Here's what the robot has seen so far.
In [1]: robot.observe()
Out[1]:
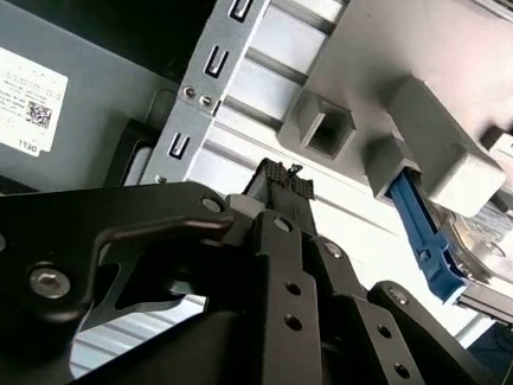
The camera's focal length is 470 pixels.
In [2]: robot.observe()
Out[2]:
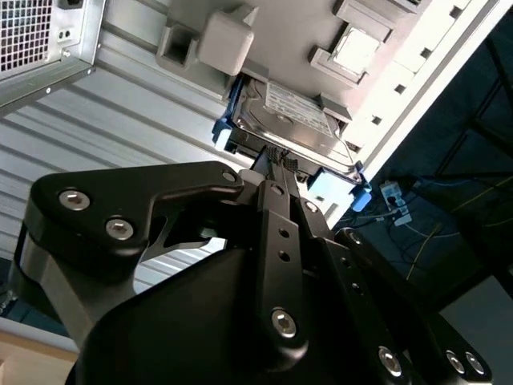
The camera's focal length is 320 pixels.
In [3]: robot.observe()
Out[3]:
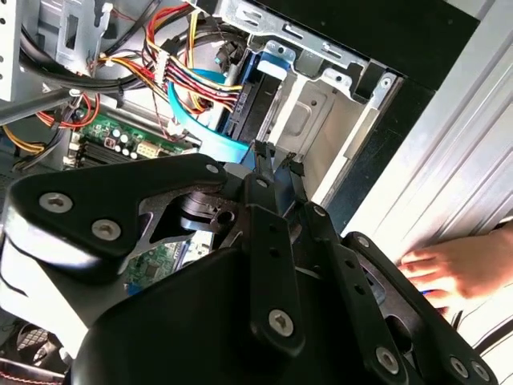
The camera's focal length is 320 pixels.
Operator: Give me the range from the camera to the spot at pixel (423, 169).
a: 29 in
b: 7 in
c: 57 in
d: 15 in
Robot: d
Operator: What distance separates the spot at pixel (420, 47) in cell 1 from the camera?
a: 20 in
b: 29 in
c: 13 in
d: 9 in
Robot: c
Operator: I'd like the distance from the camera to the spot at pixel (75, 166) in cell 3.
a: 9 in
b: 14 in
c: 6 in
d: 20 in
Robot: b
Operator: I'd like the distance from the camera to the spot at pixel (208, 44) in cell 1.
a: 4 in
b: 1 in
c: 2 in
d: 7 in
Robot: d
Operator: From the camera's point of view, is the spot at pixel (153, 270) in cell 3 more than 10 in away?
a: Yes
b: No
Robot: a
